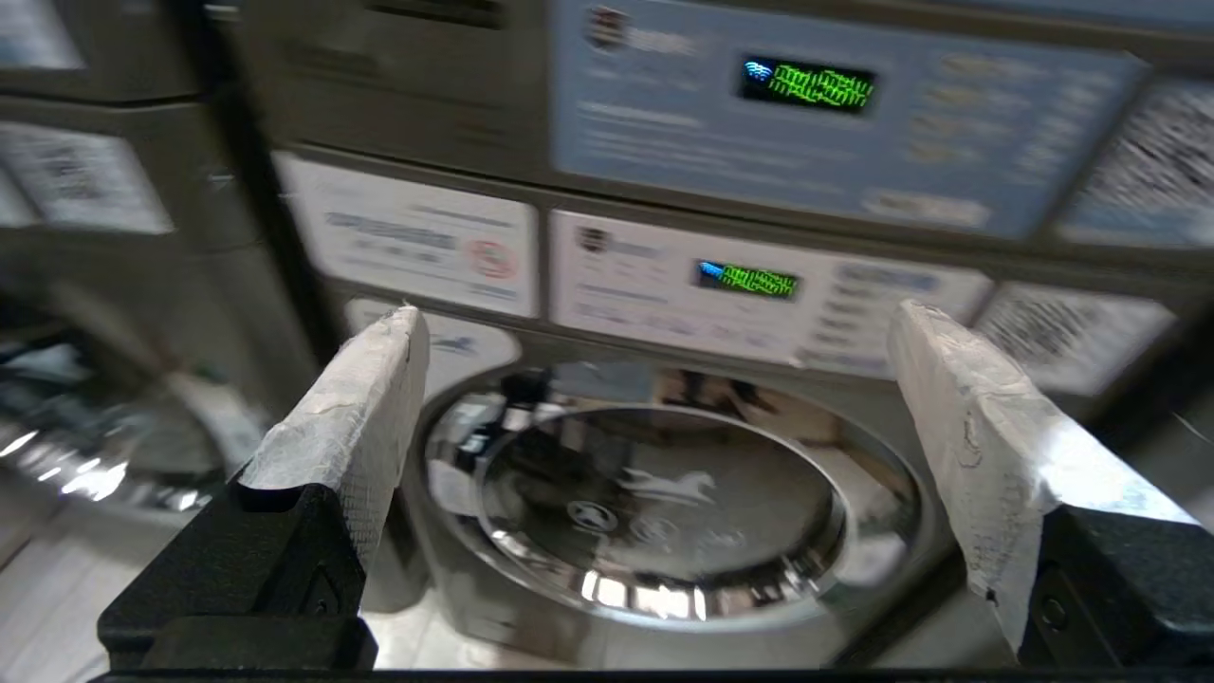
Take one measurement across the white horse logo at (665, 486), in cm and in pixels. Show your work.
True size ≈ 9.1 cm
Edge pixels: (619, 484), (703, 488)
Size in the image = √((703 - 619)² + (488 - 484)²) = 84 px
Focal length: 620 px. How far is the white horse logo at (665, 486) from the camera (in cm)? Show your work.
Depth = focal length · true size / size in the image = 620 · 9.1 / 84 = 67.2 cm
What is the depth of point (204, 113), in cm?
45.6
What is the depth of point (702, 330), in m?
0.466
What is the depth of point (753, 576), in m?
0.795
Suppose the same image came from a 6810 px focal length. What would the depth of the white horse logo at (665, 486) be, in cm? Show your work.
Depth = focal length · true size / size in the image = 6810 · 9.1 / 84 = 737.8 cm
